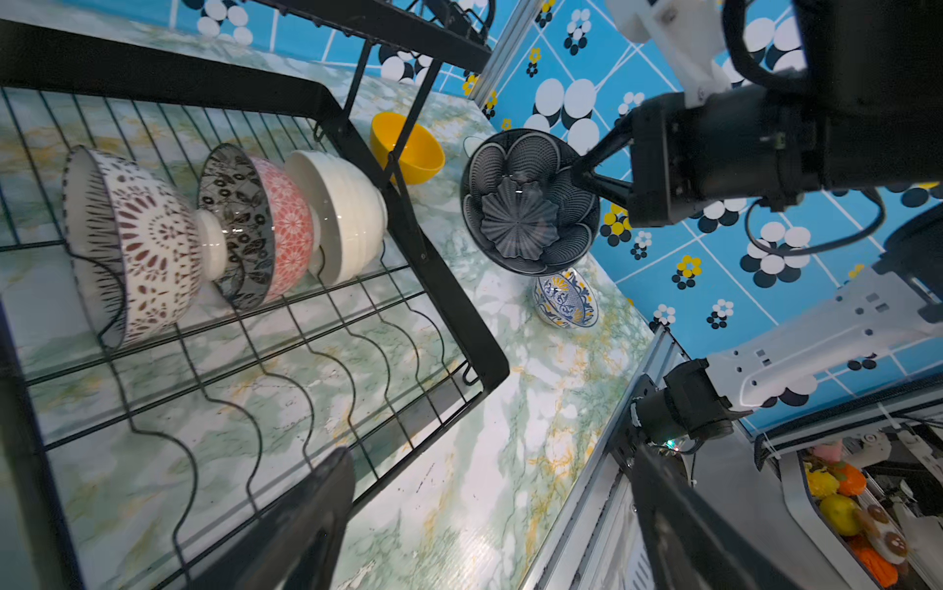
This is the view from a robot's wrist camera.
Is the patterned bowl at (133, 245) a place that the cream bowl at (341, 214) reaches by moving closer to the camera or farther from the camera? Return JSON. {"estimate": "closer"}
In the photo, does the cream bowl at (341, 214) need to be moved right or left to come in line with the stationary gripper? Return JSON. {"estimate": "right"}
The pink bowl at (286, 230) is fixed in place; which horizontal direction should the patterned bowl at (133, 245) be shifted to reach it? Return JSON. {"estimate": "right"}
